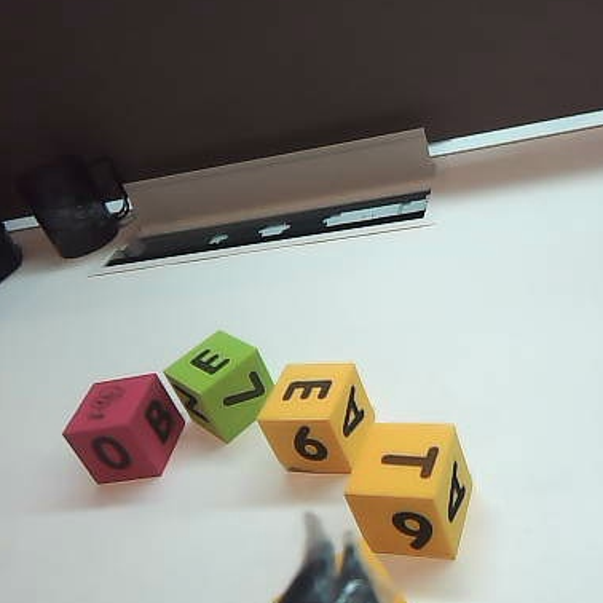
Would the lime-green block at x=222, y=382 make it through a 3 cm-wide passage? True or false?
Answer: false
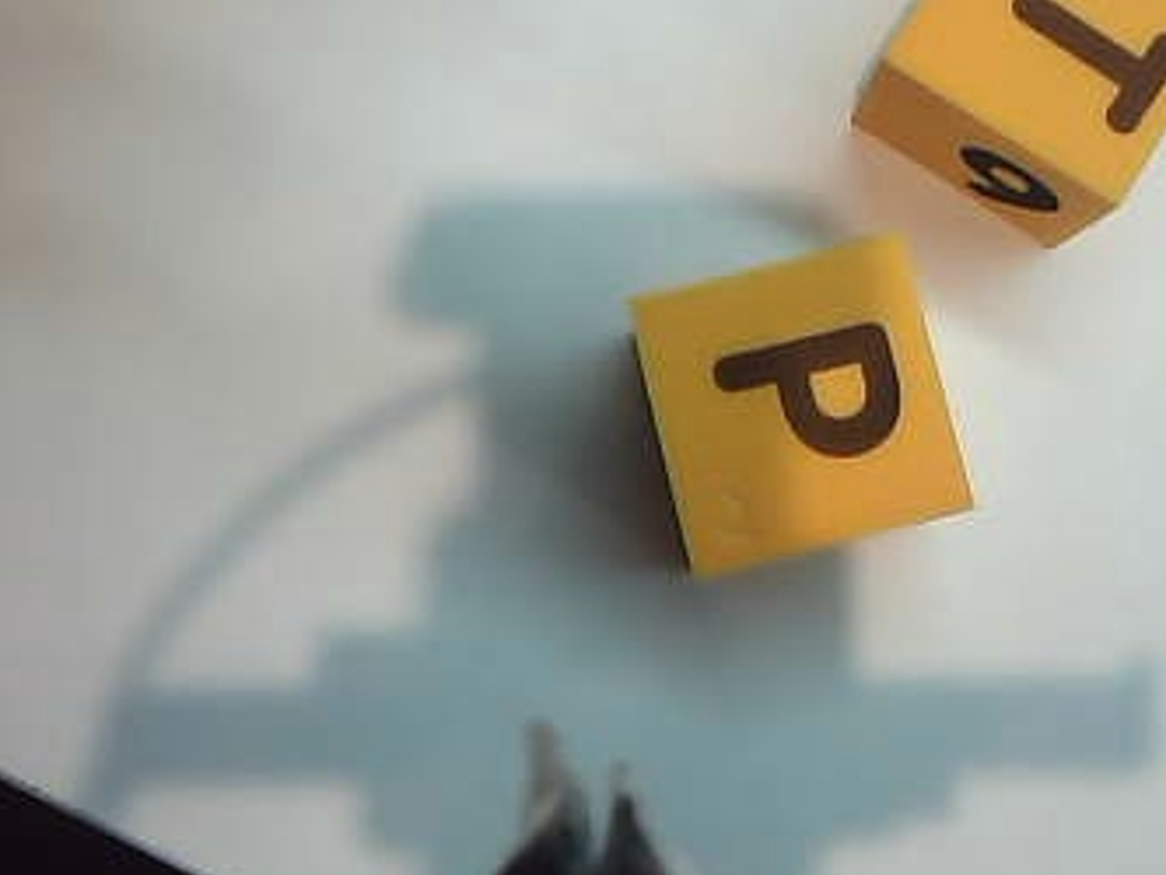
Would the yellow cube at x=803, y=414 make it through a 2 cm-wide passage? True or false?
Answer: false
